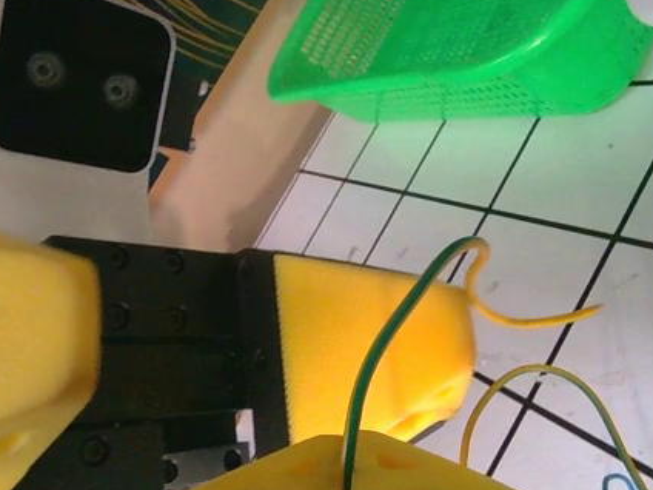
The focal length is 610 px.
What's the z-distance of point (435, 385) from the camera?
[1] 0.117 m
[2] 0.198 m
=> 1
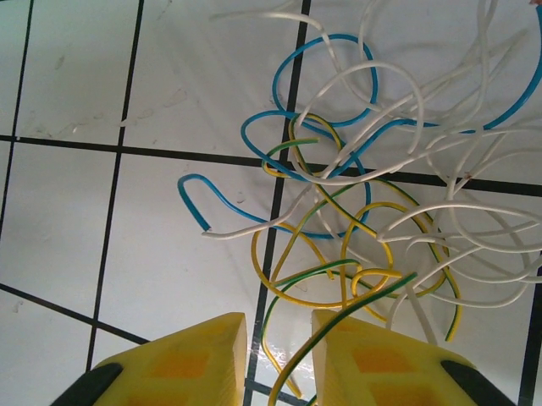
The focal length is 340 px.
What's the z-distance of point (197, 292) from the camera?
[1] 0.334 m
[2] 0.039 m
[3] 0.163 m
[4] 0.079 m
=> 3
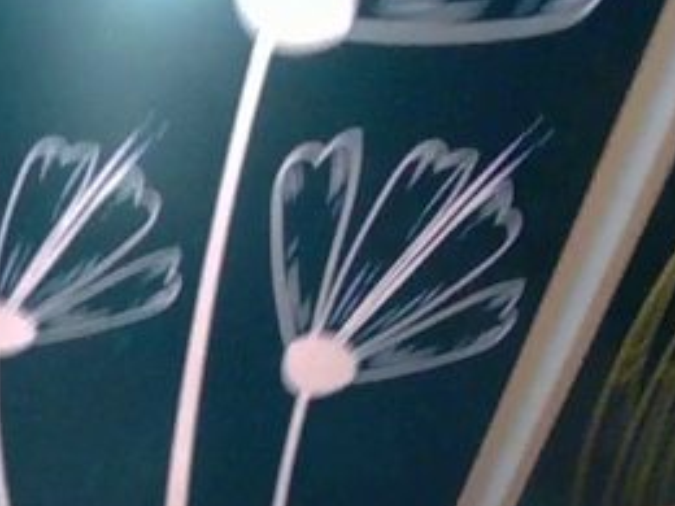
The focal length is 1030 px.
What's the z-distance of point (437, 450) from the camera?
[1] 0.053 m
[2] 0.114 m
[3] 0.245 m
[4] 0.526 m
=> 4
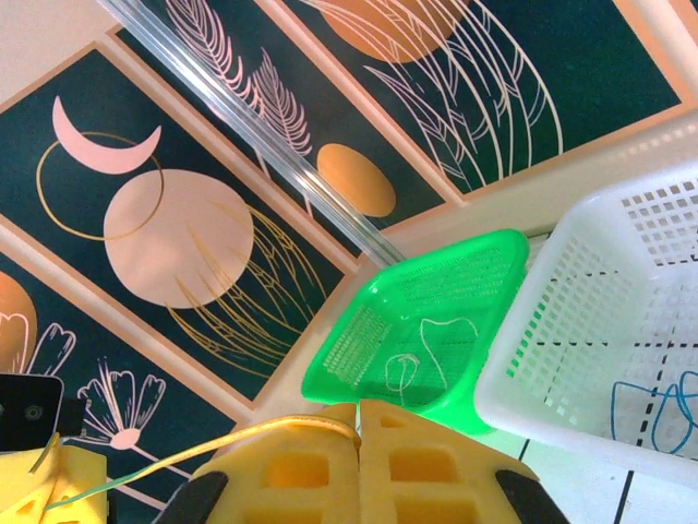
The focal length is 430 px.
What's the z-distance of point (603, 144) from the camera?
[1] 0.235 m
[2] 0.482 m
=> 2
